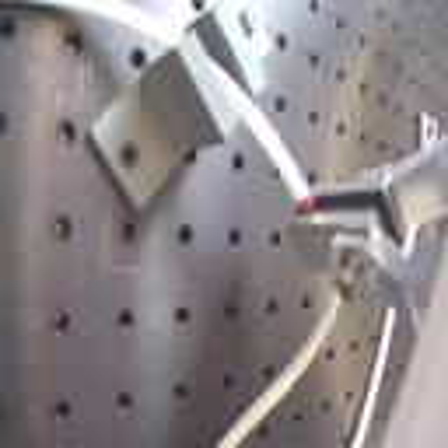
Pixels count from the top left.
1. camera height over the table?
~0.128 meters
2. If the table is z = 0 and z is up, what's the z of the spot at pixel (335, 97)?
~0.000 meters
